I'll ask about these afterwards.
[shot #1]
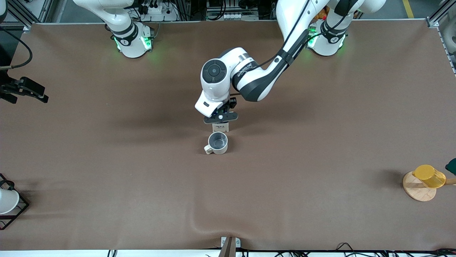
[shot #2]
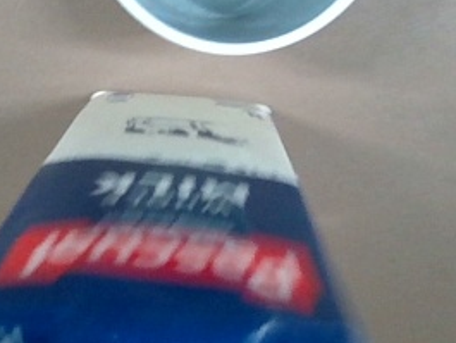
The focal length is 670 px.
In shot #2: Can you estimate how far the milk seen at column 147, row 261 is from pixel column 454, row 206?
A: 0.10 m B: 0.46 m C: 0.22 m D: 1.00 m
C
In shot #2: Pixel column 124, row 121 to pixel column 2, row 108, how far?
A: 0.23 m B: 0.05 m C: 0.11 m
C
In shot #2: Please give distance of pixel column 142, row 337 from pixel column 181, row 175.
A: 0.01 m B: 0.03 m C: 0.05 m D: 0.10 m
C
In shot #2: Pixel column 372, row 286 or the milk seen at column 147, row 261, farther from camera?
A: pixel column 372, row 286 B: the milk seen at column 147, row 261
A
